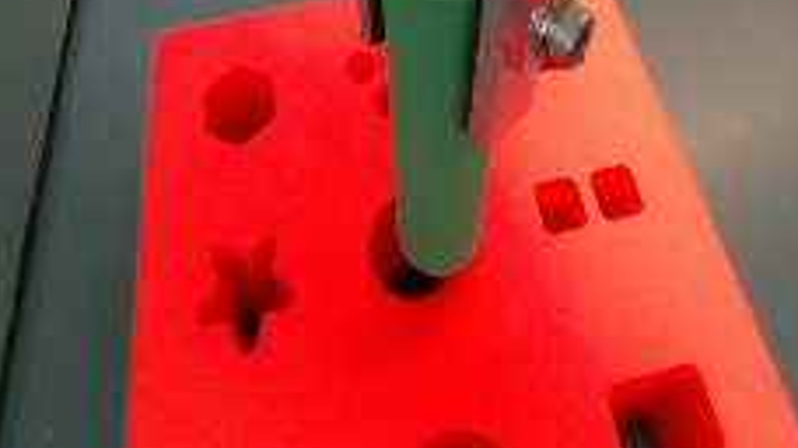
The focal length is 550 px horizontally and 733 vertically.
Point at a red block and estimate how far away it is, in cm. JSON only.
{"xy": [607, 407], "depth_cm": 19.0}
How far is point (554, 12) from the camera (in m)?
0.107
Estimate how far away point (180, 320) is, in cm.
20.5
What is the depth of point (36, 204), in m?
0.286
